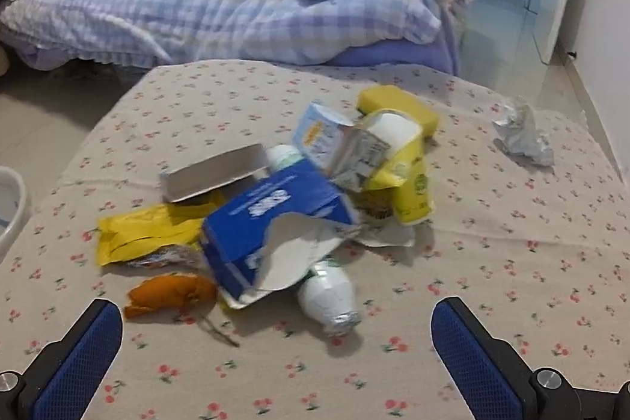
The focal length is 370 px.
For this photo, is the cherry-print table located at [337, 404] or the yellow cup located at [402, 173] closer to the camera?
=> The cherry-print table
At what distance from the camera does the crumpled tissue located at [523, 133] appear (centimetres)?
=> 37.3 centimetres
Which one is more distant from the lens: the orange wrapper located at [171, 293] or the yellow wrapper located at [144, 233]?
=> The yellow wrapper
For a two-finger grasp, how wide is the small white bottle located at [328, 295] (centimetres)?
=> 3.7 centimetres
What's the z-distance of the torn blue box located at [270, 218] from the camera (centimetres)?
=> 25.3 centimetres
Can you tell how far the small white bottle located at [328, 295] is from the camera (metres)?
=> 0.233 metres
